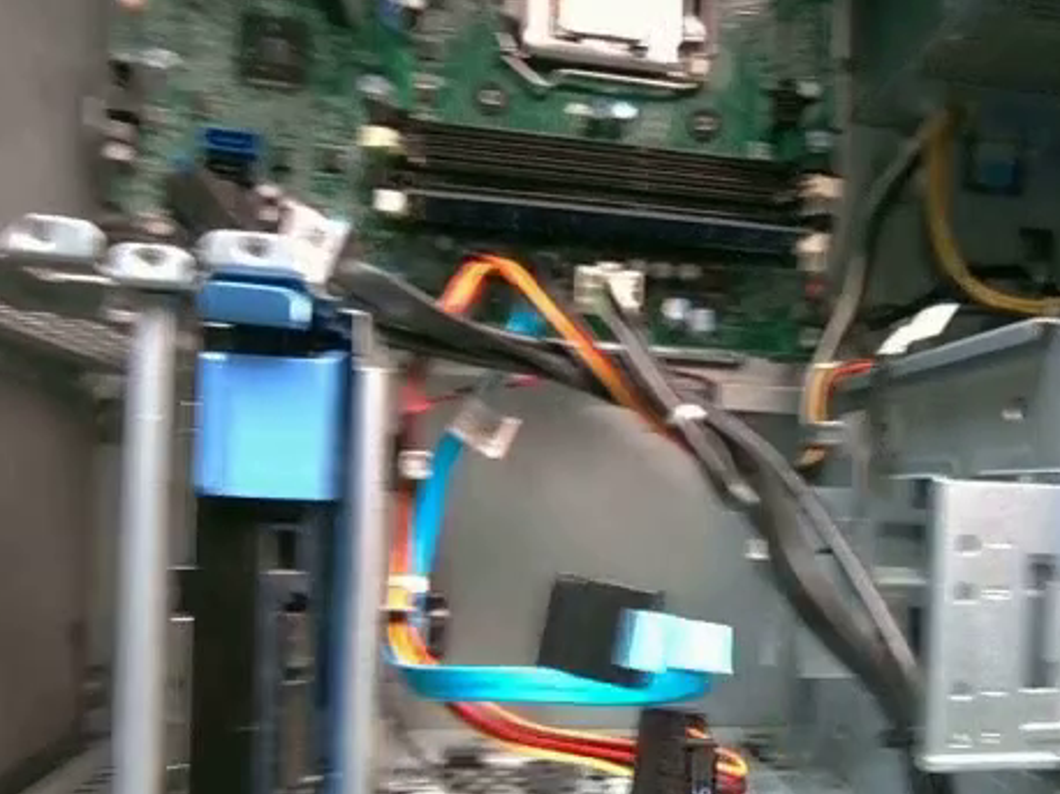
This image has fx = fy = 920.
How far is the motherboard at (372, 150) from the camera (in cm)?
31.0
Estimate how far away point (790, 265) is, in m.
0.336
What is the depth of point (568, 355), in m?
0.273
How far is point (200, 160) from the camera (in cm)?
29.2
